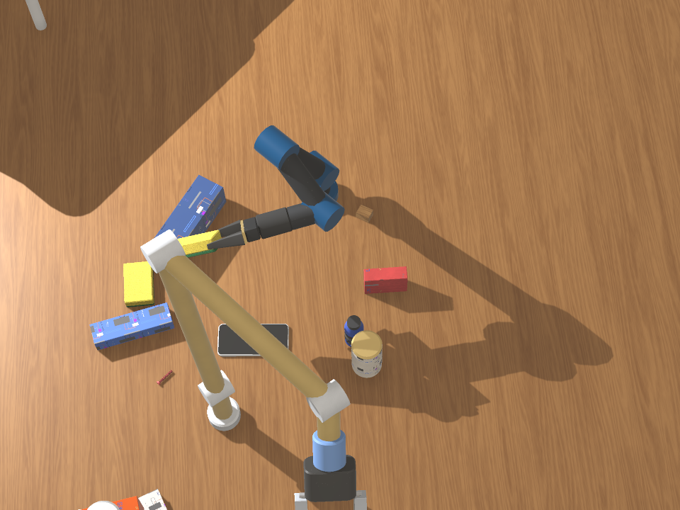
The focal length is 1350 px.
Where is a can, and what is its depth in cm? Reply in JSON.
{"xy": [366, 353], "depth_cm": 284.6}
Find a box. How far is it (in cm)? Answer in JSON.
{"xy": [195, 209], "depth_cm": 305.5}
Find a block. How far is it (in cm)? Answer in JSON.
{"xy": [364, 213], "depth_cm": 309.4}
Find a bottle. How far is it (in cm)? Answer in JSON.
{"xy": [352, 328], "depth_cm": 289.8}
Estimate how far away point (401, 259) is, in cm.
307.3
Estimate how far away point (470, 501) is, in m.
2.83
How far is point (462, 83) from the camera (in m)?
3.27
